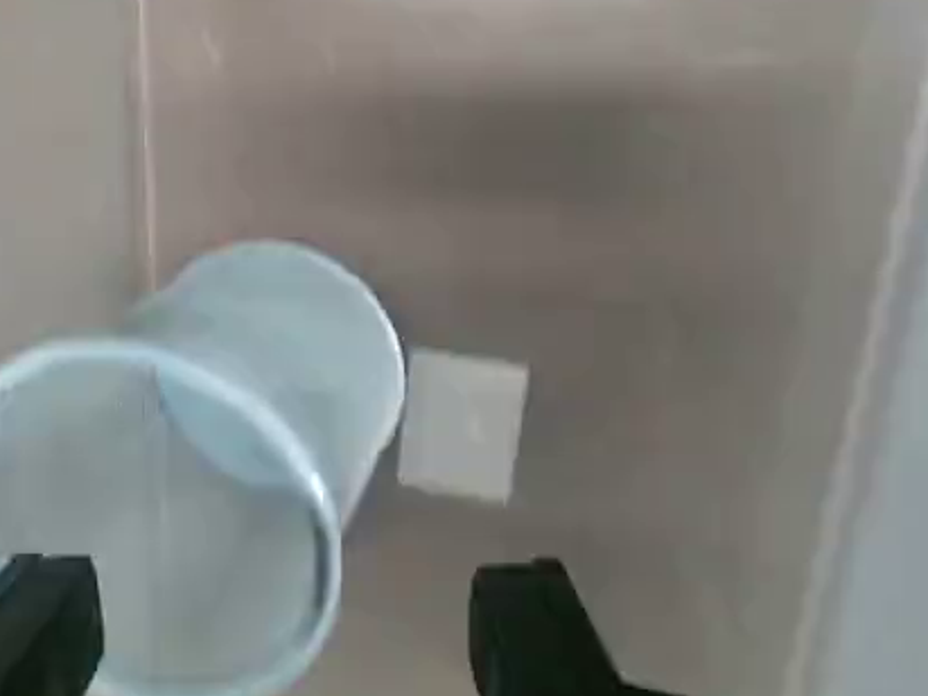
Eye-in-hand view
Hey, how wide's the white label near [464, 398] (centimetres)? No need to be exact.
3 centimetres

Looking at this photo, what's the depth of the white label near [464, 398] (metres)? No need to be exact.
Depth: 0.26 metres.

